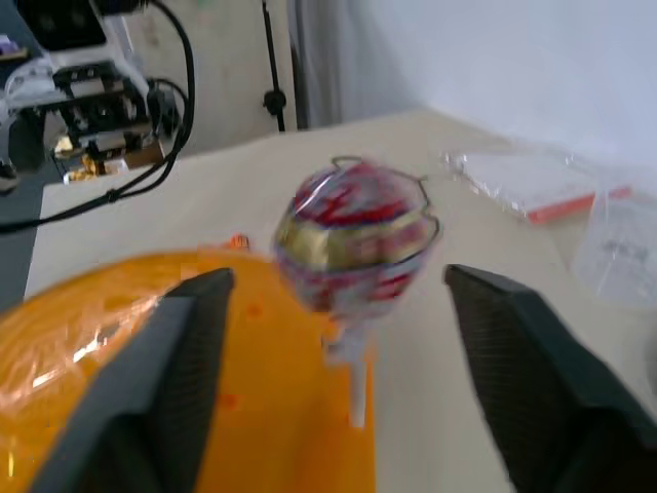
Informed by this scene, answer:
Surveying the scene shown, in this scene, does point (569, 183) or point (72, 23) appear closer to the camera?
point (72, 23)

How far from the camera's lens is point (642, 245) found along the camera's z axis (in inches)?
16.49

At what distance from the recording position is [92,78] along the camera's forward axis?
10.27 inches

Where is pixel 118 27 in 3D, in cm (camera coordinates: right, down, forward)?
(-15.7, -16.9, 31.1)

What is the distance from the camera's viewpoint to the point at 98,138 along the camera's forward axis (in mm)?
273

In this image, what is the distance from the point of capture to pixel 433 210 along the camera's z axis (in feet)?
1.83

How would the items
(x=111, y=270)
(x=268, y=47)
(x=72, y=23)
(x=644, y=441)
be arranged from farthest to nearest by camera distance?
(x=268, y=47) → (x=72, y=23) → (x=111, y=270) → (x=644, y=441)

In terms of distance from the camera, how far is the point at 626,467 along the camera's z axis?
2.26 inches

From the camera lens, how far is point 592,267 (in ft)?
1.38

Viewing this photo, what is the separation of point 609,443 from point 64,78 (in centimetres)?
31.1

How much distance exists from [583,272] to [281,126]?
767 millimetres

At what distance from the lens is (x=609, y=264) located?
414 millimetres

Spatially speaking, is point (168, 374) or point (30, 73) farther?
point (30, 73)

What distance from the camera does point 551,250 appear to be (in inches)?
18.38

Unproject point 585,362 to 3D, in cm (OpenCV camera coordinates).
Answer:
(4.2, 1.9, 6.4)

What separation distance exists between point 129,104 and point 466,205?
1.442 feet

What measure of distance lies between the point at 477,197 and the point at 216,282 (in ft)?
1.80

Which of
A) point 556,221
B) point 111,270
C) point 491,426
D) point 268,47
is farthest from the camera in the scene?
point 268,47

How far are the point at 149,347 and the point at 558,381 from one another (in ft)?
0.21

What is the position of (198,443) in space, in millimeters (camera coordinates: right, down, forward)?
(-22, 36, 73)

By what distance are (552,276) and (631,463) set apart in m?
0.43

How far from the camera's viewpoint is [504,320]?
0.245 ft

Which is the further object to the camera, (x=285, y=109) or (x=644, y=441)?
(x=285, y=109)
